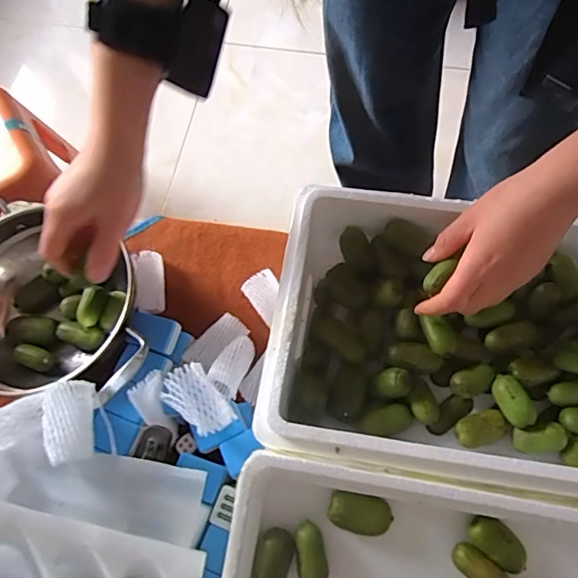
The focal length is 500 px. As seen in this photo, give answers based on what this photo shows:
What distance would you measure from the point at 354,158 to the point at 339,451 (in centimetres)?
54.6

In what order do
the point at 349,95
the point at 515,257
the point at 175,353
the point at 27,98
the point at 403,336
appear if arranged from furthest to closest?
1. the point at 27,98
2. the point at 349,95
3. the point at 175,353
4. the point at 403,336
5. the point at 515,257

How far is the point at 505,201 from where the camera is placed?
355mm

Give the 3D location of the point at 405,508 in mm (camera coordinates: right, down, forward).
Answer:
(92, 169, 385)

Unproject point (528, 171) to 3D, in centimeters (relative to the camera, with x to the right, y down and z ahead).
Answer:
(17.5, -8.5, 35.1)

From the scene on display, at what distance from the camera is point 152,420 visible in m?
0.443

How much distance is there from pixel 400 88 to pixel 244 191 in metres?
0.637

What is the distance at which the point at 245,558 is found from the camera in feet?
1.219

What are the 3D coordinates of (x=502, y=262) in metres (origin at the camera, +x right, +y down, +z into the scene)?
(0.159, -0.019, 0.358)

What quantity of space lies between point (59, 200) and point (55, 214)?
0.037ft

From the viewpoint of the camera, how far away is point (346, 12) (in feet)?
1.894

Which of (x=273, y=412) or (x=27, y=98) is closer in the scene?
(x=273, y=412)

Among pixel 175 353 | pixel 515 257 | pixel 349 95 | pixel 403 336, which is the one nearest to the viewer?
pixel 515 257

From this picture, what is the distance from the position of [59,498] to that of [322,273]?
0.296m

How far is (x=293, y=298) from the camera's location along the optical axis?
415 millimetres

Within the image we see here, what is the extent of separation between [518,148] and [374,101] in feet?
0.675

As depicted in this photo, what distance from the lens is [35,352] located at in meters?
0.510

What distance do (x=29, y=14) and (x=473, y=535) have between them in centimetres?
186.8

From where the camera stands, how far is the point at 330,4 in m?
0.592

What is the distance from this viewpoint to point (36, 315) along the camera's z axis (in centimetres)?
53.1

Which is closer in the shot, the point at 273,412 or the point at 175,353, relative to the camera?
the point at 273,412

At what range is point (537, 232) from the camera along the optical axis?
0.352 metres

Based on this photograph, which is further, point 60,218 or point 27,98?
point 27,98
